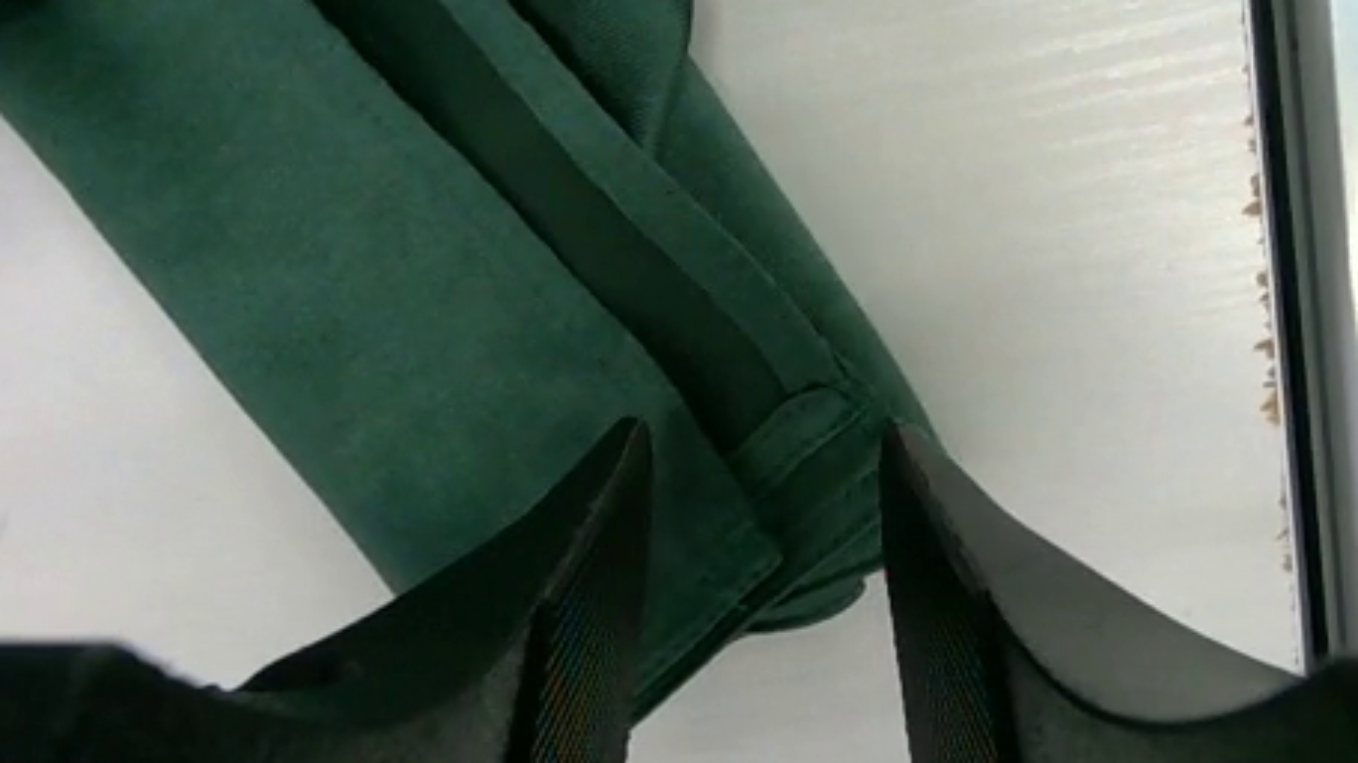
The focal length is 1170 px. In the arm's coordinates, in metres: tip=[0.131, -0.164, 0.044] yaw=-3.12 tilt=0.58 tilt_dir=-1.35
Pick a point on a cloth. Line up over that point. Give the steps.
Cloth: at (346, 55)
Where the gripper would land: (783, 393)
Gap right in the image ≈ -0.064 m
Gap up in the image ≈ 0.046 m
Image right, in the arm's axes = (cos(yaw), sin(yaw)) = (cos(-3.12), sin(-3.12)) = (-1.000, -0.022)
Image up, in the arm's axes = (-sin(yaw), cos(yaw)) = (0.022, -1.000)
Move = gap right × image right + gap up × image up = -0.064 × (-1.000, -0.022) + 0.046 × (0.022, -1.000) = (0.065, -0.045) m
Target = tip + move = (0.131, -0.164) + (0.065, -0.045) = (0.196, -0.209) m
Length of the move = √(0.065² + (-0.045)²) = 0.079 m
Lined up already (within 0.02 m)? 0.079 ≥ 0.02, so no
